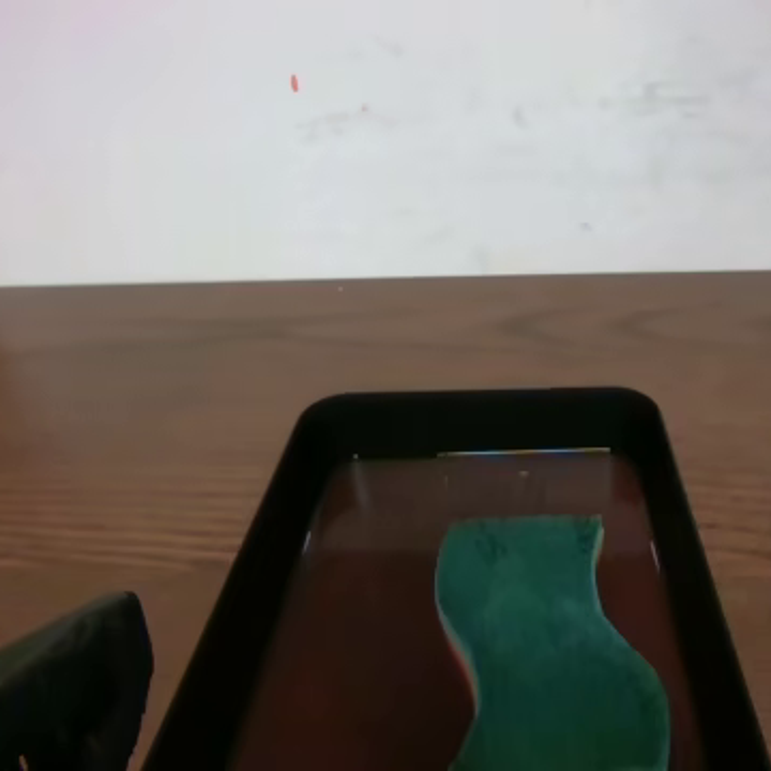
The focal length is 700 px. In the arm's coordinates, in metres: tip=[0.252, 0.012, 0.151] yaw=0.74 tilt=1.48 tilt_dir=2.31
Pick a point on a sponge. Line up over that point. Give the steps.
Sponge: pixel (545, 632)
Going straight down, the gripper lands: below the picture
Error right in the picture ~ 0.017 m
Error up in the picture ~ 0.108 m
Picture right, in the arm's axes = (cos(yaw), sin(yaw)) = (cos(0.74), sin(0.74)) = (0.738, 0.674)
Picture up, in the arm's axes = (-sin(yaw), cos(yaw)) = (-0.674, 0.738)
Move = error right * picture right + error up * picture up = 0.017 * (0.738, 0.674) + 0.108 * (-0.674, 0.738) = (-0.060, 0.091) m
Target = tip + move = (0.252, 0.012) + (-0.060, 0.091) = (0.192, 0.103) m
Distance to move = sqrt((-0.060)**2 + 0.091**2) = 0.109 m
Lined up already (within 0.02 m)? 0.109 >= 0.02, so no
